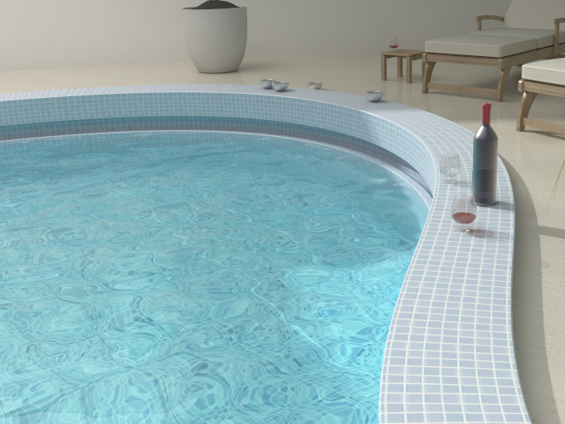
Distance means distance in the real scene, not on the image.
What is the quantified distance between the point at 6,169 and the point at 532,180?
363 centimetres

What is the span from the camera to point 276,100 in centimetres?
589

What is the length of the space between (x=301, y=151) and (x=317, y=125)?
0.89 ft

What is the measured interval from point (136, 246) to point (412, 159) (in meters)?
1.72

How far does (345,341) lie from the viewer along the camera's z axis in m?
2.83

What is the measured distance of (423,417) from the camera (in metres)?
1.78

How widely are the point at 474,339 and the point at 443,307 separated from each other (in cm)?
21

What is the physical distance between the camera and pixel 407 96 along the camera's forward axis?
19.8 ft

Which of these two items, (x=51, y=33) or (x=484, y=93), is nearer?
(x=484, y=93)

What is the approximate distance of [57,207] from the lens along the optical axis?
4.56 m

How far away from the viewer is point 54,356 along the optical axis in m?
2.87

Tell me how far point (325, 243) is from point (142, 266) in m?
0.89

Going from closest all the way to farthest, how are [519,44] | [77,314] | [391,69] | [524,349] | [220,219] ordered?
[524,349] < [77,314] < [220,219] < [519,44] < [391,69]

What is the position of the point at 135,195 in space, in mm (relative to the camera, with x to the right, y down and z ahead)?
(-893, -104, 4708)

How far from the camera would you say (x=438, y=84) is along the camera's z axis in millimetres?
6024

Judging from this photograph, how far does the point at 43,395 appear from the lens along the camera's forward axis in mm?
2621

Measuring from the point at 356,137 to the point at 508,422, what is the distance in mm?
3891

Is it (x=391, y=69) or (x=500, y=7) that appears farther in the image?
(x=500, y=7)

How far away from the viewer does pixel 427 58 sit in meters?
6.02

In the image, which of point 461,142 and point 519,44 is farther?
point 519,44

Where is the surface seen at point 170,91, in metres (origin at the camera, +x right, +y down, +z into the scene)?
(-0.91, -0.99, 6.25)

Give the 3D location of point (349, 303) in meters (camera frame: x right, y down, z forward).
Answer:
(0.28, 0.38, 3.13)

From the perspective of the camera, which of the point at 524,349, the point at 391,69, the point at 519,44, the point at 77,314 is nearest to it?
the point at 524,349
